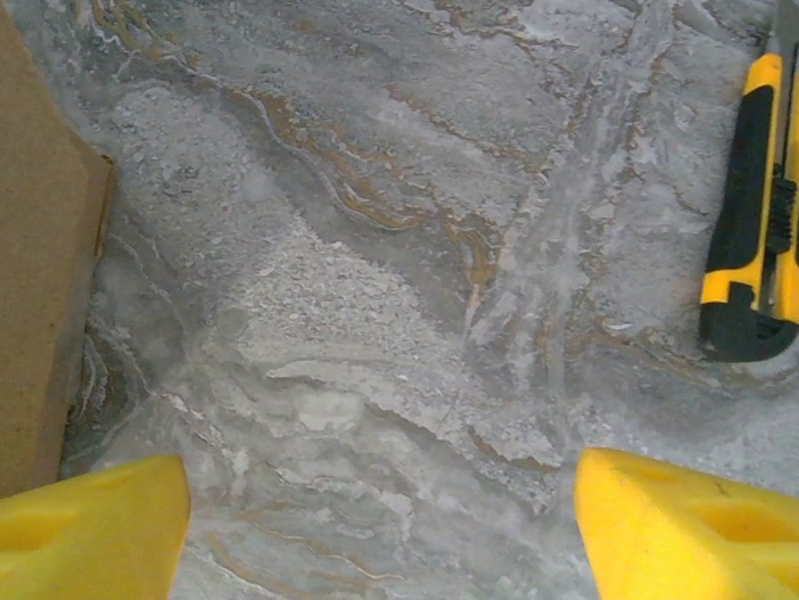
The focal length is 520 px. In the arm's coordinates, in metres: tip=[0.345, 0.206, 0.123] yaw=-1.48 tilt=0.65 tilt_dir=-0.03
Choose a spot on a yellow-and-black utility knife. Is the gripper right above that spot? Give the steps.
Yellow-and-black utility knife: pixel (750, 288)
Where the gripper would land: (355, 431)
Offset right in the picture ≈ 0.159 m
Offset up in the picture ≈ 0.052 m
Picture right, in the arm's axes = (cos(yaw), sin(yaw)) = (cos(-1.48), sin(-1.48)) = (0.091, -0.996)
Picture up, in the arm's axes = (-sin(yaw), cos(yaw)) = (0.996, 0.091)
Move = offset right * picture right + offset up * picture up = 0.159 * (0.091, -0.996) + 0.052 * (0.996, 0.091) = (0.066, -0.154) m
New position = tip + move = (0.345, 0.206) + (0.066, -0.154) = (0.411, 0.052) m
Distance to move = sqrt(0.066^2 + (-0.154)^2) = 0.168 m
Lined up (within 0.02 m)? 0.168 >= 0.02, so no
